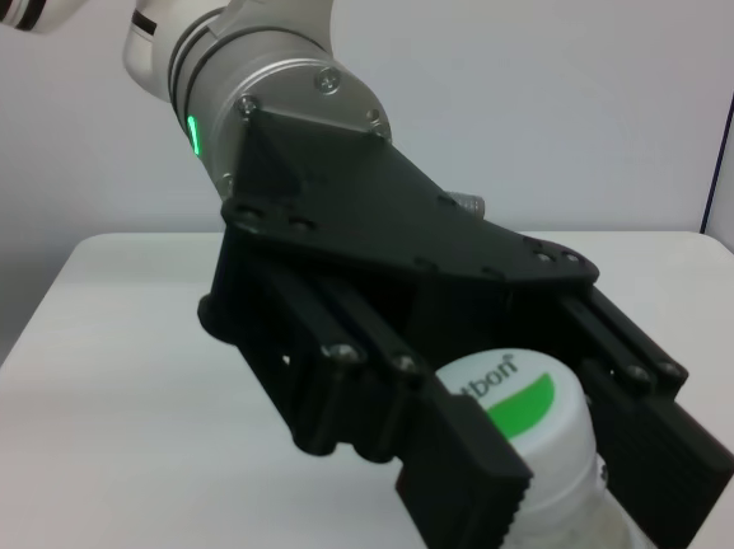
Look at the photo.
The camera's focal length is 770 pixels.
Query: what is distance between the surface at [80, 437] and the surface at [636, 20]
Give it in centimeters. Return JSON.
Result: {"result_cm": 54.7}
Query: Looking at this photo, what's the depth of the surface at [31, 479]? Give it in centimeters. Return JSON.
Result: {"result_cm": 43.0}
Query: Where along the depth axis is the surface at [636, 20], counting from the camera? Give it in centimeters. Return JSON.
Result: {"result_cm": 66.3}
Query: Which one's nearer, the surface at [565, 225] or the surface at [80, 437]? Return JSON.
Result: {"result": "surface at [80, 437]"}
